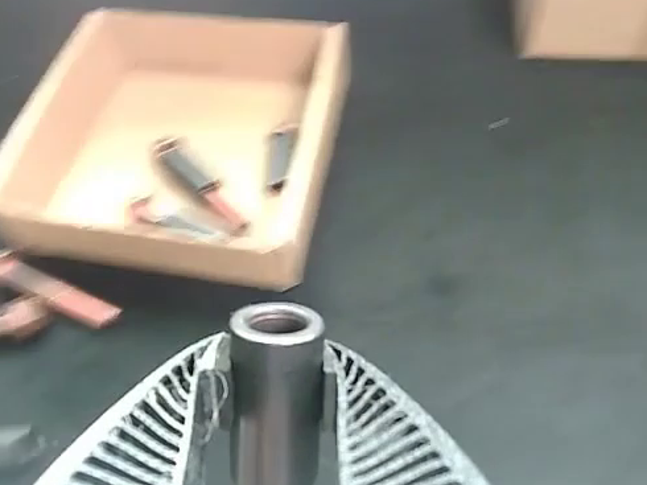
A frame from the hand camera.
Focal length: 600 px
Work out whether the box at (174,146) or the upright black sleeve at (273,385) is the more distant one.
The box is the more distant one.
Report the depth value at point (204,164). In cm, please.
Maybe 33.3 centimetres.
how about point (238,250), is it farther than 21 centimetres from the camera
Yes
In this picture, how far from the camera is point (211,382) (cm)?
Somewhere near 11.6 centimetres.
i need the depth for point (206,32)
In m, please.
Approximately 0.362 metres.
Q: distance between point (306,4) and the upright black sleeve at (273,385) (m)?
Just about 0.374 metres.
